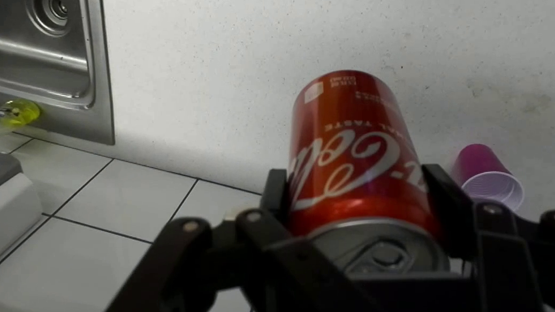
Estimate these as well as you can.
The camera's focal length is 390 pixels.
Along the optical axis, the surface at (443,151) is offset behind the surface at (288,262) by 621 mm.
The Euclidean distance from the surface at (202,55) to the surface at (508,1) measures 502 mm.
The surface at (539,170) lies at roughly 692 mm from the camera.
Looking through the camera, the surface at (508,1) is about 563 mm away.
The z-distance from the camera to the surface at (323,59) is 669 mm.
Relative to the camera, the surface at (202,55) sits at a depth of 715 mm.
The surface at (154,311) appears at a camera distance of 85 mm.
